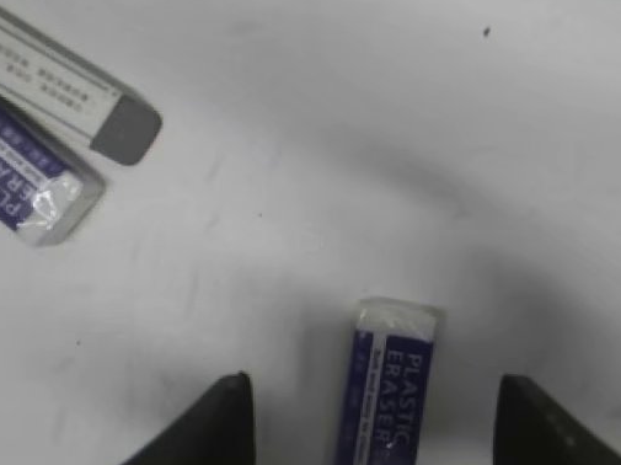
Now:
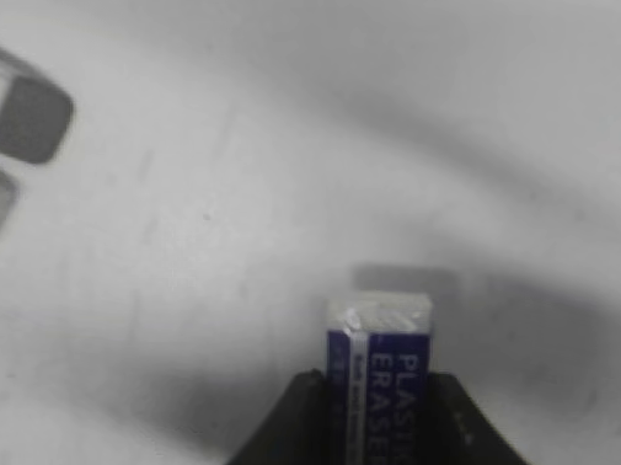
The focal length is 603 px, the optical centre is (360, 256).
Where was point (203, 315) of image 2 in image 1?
[246, 303]
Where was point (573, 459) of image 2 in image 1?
hidden
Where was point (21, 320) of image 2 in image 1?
[94, 295]
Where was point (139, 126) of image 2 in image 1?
[211, 142]
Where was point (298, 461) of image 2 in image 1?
on the gripper
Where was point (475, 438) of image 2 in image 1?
on the gripper
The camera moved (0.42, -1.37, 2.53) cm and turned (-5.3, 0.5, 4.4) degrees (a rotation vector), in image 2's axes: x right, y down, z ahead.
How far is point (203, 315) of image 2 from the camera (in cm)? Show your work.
In image 1: (246, 303)
Lens distortion: small
Corrected for the turn = (246, 303) rotated by (5.3, -0.5, -4.4) degrees = (243, 256)
Parallax in y = 256 − 315 = -59 px
Pixels from centre = 256 − 256 = 0 px
Depth = (focal length × move down − pixels from centre × move ahead) ÷ parallax = (603 × (-1.37) − 0 × 2.53) ÷ (-59) = (-826.11 − 0) ÷ (-59) = -826.11 ÷ (-59) = 14.0 cm
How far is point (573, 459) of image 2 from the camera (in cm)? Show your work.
In image 1: hidden, so can't triangulate
Depth ≈ 14.5 cm
